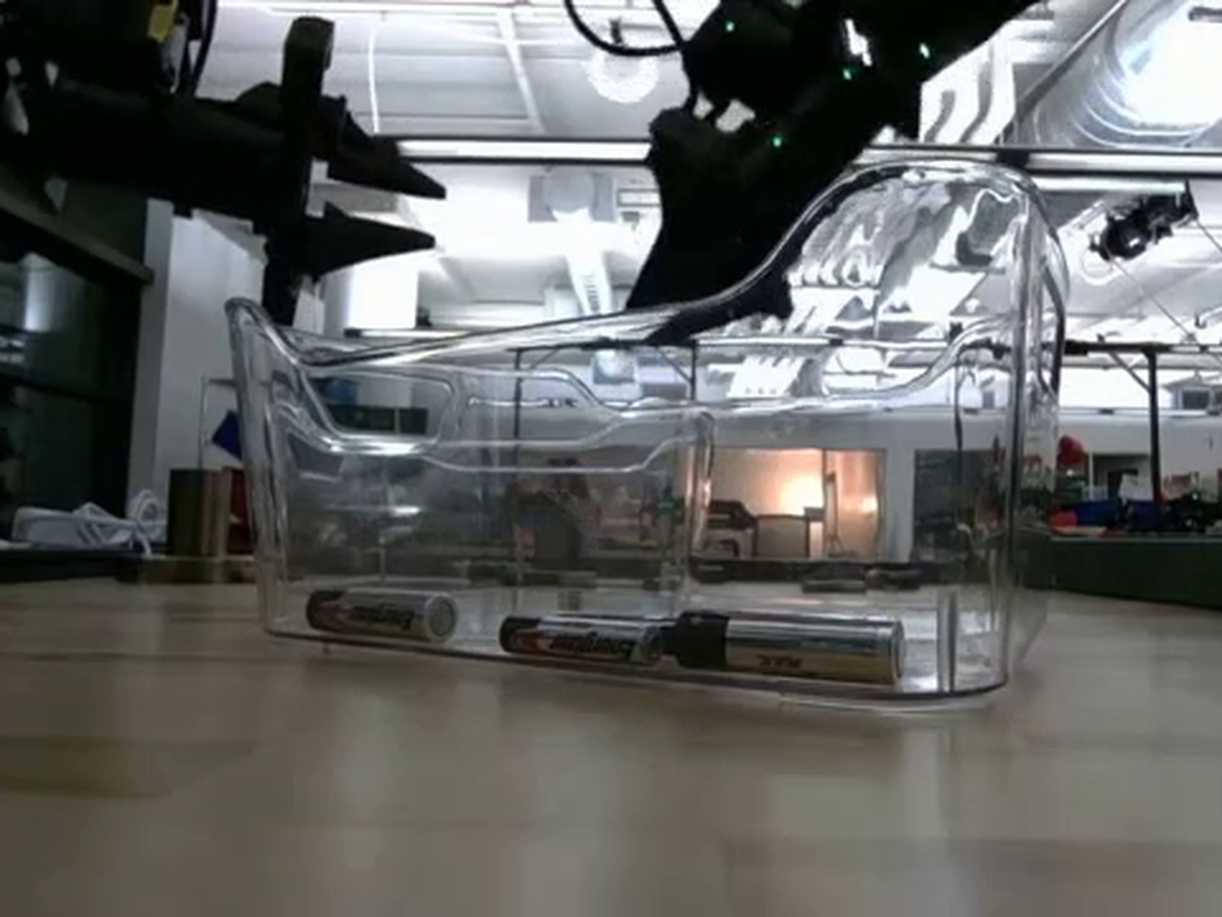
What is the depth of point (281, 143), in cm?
47.4
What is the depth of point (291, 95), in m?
0.44
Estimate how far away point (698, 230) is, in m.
0.50
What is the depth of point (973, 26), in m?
0.50
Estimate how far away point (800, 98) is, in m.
0.51
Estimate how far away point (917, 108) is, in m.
0.50
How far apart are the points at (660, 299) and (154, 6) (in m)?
0.32
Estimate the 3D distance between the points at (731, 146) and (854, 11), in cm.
13.8
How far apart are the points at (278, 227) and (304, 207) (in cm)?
2.1
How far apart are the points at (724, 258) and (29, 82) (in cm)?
41.1
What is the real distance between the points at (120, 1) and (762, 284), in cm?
40.5
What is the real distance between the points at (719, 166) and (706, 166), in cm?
0.7
